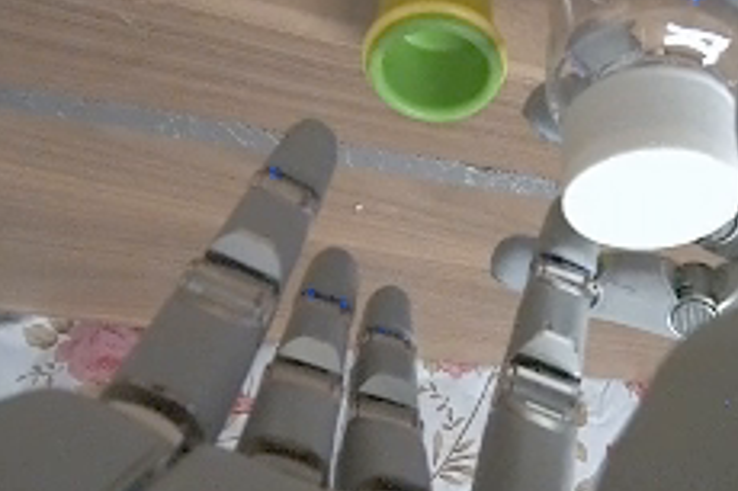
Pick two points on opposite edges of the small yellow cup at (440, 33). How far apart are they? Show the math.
Physical size: about 4.6 cm
Opposite edges: (367, 33), (498, 33)
Size in the image = 498 - 367 = 131 px
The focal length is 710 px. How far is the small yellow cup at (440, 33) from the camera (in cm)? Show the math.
Depth = focal length * physical size / size in the image = 710 * 4.6 / 131 = 24.9 cm
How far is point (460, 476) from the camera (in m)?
0.61
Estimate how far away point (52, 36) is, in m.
0.30
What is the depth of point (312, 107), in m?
0.34
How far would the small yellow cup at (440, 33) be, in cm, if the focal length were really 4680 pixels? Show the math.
Depth = focal length * physical size / size in the image = 4680 * 4.6 / 131 = 164.3 cm
